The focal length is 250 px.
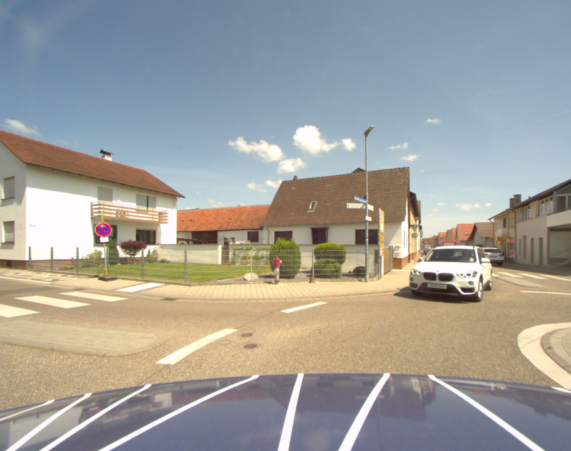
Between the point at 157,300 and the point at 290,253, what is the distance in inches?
205

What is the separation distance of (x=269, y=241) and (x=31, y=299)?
51.2 ft

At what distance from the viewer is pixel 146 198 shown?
2234 cm

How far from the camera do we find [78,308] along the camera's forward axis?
714 cm

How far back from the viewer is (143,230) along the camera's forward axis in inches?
861

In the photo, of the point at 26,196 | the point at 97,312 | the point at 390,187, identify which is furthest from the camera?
the point at 390,187

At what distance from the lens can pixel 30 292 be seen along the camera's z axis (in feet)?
32.1

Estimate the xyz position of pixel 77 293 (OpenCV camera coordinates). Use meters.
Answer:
(-7.64, 2.54, 9.73)

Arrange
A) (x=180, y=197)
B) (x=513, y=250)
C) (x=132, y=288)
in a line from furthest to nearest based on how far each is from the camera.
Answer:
(x=513, y=250), (x=180, y=197), (x=132, y=288)

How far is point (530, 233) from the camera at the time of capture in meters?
26.9

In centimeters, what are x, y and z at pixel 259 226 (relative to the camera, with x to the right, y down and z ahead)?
(-218, 15, 2271)

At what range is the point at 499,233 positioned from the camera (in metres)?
36.6

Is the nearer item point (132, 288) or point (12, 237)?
point (132, 288)

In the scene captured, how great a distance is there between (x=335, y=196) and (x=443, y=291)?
1579cm

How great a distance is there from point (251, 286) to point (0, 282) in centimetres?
1212

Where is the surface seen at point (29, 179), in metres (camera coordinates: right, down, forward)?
(-14.84, -2.57, 16.11)

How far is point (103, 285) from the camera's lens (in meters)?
10.9

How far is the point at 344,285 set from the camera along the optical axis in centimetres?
1012

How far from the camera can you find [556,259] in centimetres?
2153

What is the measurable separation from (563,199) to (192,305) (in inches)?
1381

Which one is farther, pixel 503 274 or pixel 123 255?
pixel 123 255

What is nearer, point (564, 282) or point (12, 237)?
point (564, 282)

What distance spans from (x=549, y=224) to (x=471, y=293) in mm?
24263
